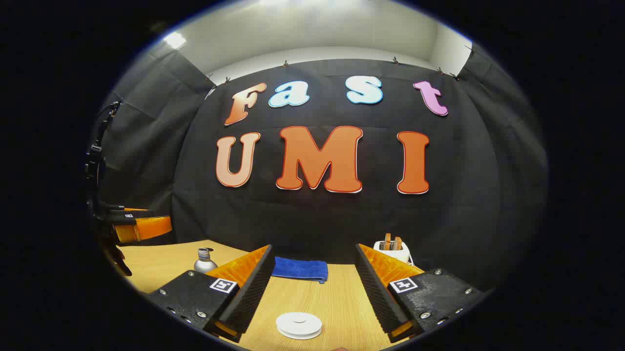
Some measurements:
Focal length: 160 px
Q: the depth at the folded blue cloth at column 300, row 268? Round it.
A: 0.54 meters
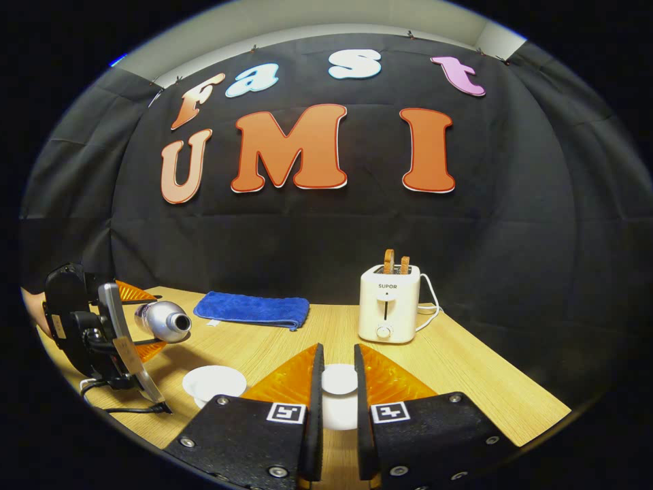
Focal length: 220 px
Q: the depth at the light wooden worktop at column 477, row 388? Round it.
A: 0.20 meters
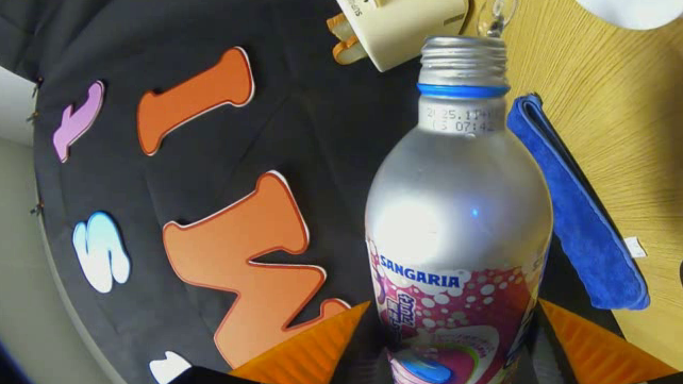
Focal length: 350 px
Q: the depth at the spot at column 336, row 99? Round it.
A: 0.56 meters
